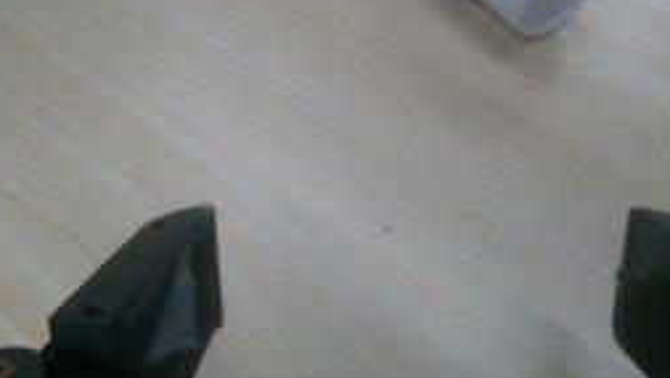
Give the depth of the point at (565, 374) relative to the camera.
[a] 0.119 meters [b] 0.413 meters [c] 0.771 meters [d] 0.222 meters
[a] 0.119 meters
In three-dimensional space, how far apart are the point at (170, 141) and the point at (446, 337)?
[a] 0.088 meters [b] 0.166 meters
[a] 0.088 meters
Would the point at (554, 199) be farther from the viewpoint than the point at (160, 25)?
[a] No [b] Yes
[a] No
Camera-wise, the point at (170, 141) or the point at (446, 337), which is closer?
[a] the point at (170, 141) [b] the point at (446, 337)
[b] the point at (446, 337)
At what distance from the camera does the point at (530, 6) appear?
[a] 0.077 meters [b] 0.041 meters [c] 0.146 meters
[c] 0.146 meters
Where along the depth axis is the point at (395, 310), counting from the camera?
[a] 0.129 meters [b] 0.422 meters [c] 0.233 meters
[a] 0.129 meters
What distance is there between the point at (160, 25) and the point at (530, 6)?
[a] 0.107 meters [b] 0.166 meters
[a] 0.107 meters
